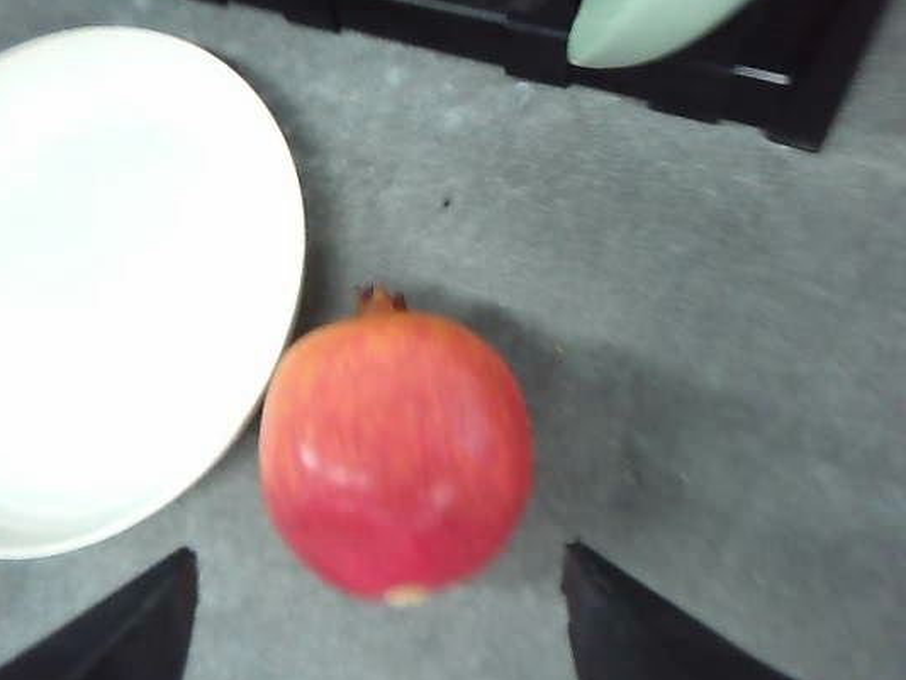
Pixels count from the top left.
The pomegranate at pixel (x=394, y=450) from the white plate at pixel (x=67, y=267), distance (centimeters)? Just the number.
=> 18.9
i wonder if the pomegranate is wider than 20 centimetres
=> no
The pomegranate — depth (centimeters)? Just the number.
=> 18.5
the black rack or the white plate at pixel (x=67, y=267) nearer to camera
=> black rack
